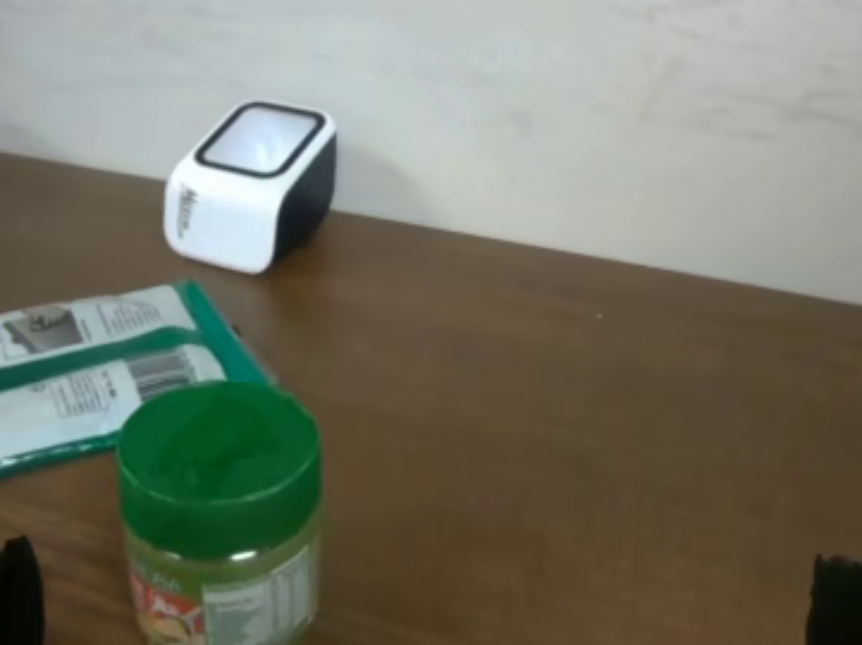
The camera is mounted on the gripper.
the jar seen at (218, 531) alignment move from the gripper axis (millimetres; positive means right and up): -58, -88
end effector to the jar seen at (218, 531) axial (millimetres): 115
